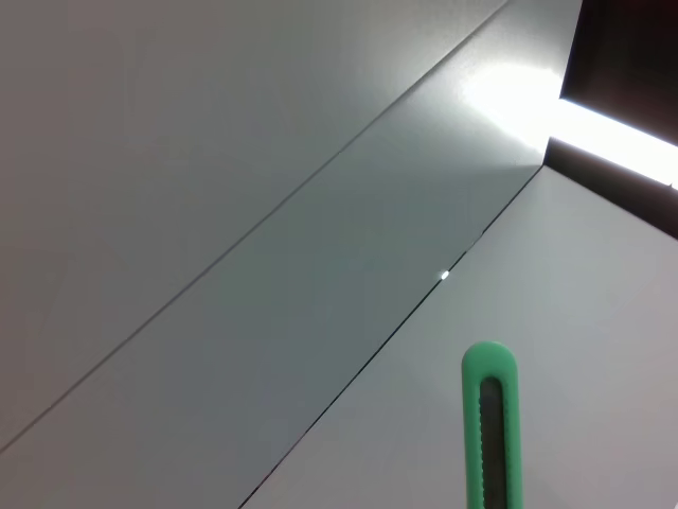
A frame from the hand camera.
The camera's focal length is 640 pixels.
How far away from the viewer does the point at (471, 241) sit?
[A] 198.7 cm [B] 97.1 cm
B
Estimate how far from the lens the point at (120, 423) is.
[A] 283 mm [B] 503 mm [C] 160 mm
B
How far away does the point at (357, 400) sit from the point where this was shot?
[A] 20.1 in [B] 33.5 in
B
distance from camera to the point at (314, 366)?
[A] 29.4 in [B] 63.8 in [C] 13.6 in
A
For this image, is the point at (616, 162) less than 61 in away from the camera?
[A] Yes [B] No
B
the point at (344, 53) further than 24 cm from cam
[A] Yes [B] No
A
